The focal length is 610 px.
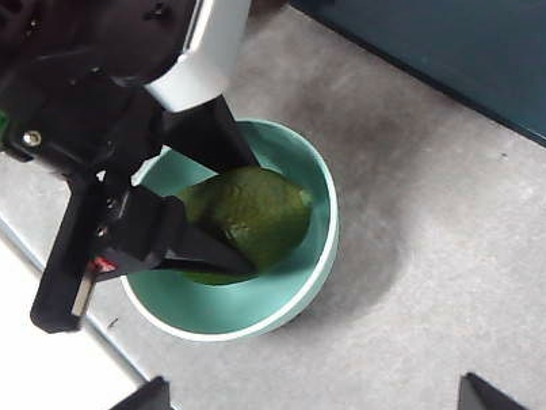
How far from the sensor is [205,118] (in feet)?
0.903

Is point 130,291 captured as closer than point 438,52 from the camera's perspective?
Yes

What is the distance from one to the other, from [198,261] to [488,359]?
0.495ft

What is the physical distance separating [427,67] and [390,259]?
0.386 ft

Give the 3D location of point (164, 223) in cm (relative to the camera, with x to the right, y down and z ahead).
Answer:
(-4.5, 0.8, 25.6)

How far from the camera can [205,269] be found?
0.921 ft

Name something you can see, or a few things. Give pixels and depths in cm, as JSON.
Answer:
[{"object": "grey worktop", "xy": [480, 262], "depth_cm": 31.3}]

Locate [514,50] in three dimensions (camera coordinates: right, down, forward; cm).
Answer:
(13.7, -8.7, 34.7)

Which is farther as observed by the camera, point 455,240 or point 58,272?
point 455,240

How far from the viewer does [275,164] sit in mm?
348

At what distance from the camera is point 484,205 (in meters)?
0.324

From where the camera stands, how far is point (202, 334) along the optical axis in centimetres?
29.0

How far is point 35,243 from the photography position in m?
0.418

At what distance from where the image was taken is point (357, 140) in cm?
36.5

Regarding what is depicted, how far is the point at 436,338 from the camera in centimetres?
30.6

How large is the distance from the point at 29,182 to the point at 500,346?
0.328 meters

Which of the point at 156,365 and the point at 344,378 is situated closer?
the point at 344,378

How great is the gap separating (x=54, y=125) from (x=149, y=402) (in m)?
0.137
